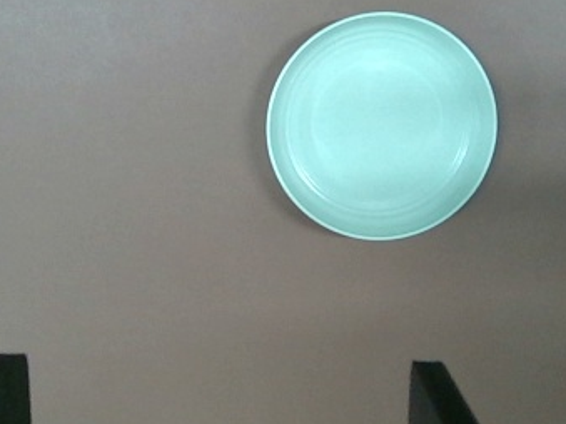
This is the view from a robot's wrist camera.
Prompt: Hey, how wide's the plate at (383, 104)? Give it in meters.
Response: 0.184

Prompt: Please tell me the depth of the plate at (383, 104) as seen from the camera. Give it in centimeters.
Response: 53.0

